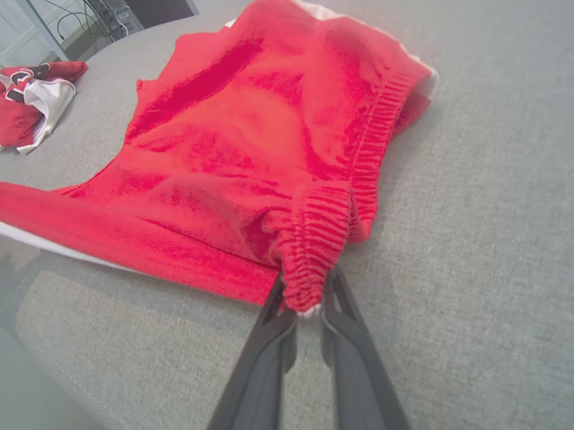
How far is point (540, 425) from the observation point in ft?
0.329

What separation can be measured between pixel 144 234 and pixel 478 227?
17.5cm

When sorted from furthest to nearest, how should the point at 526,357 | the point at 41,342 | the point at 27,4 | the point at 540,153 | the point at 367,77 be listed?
the point at 27,4 → the point at 41,342 → the point at 367,77 → the point at 540,153 → the point at 526,357

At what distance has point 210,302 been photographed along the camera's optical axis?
0.612ft

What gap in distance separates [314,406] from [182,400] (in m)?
0.077

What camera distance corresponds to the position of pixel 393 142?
7.18 inches

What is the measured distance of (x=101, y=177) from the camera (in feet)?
0.869

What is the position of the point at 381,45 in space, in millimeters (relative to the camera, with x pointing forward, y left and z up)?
(176, -53, 95)

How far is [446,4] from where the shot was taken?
0.805ft

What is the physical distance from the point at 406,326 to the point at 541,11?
0.758 feet

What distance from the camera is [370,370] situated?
2.43 inches

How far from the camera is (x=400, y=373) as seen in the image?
0.414ft

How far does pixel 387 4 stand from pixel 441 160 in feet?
0.642

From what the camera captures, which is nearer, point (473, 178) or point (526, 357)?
point (526, 357)

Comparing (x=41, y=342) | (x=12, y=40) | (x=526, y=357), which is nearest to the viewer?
(x=526, y=357)

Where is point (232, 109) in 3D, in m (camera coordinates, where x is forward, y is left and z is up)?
(0.235, 0.039, 0.076)

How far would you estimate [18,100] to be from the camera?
14.87 inches

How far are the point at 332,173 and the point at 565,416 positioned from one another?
0.434ft

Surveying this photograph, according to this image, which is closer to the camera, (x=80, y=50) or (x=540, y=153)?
(x=540, y=153)

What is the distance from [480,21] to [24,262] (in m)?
0.438

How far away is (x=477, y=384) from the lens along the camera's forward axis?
113 mm

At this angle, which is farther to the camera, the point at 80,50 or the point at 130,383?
the point at 80,50

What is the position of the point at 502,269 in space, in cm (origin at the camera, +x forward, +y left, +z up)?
(12.7, -9.0, -2.3)
